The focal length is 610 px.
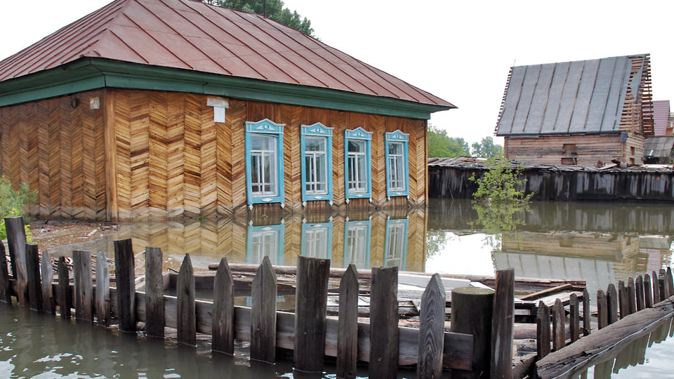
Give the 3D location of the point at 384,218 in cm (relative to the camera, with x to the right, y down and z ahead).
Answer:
(125, 77, 1621)

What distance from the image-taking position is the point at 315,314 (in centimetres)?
416

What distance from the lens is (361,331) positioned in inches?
160

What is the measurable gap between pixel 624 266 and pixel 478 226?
225 inches

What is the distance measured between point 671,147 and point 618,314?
42.8 metres

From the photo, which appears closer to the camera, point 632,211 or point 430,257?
point 430,257

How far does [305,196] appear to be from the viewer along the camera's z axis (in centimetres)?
1636

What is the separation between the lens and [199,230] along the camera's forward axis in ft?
40.5

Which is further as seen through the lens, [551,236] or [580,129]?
[580,129]

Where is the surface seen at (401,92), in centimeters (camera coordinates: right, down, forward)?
(205, -307, 1948)

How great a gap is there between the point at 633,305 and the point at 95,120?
425 inches

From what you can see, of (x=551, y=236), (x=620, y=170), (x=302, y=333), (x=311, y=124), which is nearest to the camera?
(x=302, y=333)

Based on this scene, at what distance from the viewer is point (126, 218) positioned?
12.8 metres

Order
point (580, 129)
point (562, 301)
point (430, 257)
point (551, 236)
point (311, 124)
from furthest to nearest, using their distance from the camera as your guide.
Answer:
point (580, 129), point (311, 124), point (551, 236), point (430, 257), point (562, 301)

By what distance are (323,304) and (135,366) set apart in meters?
1.47

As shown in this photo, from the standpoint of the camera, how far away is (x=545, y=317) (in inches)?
167

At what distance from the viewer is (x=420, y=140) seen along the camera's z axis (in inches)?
804

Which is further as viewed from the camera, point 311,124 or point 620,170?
point 620,170

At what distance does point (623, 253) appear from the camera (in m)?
10.9

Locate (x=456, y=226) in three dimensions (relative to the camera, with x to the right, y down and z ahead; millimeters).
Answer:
(2939, 908, 15169)

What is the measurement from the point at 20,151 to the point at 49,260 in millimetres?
10337

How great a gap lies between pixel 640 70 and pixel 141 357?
110 ft

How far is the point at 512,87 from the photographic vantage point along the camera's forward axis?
115ft
